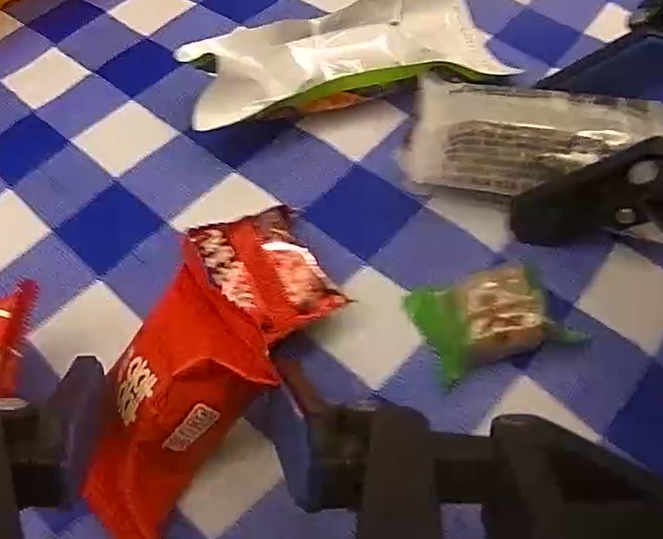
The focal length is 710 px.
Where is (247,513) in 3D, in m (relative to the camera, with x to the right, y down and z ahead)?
(-0.018, 0.059, 0.165)

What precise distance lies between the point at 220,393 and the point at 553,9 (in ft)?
0.705

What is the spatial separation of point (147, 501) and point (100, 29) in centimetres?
20.7

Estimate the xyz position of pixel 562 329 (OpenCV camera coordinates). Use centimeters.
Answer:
(6.2, 1.7, 18.4)

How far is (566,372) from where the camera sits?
18.4 cm

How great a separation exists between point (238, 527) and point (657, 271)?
0.139 metres

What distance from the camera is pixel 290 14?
0.901ft

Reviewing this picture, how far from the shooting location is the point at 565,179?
18.8cm

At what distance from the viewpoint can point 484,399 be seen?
7.09 inches

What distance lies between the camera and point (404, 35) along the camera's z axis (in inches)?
9.15

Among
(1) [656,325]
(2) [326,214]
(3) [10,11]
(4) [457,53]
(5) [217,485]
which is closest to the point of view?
(5) [217,485]

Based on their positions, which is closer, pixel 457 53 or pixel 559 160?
pixel 559 160

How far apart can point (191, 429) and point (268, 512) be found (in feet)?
0.111

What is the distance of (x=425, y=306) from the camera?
19.0cm

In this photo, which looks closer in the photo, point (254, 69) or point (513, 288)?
point (513, 288)

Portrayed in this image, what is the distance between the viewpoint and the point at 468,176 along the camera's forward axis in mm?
208

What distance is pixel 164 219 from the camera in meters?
0.216

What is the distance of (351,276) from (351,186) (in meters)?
0.033

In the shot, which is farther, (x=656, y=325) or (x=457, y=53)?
(x=457, y=53)

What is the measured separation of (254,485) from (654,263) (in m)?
0.132

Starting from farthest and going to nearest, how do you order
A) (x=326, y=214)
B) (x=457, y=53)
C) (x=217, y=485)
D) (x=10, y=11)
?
1. (x=10, y=11)
2. (x=457, y=53)
3. (x=326, y=214)
4. (x=217, y=485)

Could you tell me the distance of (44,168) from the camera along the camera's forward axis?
23.0 cm

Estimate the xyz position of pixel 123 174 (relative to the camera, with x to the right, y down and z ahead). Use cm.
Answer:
(-6.8, -3.1, 22.7)
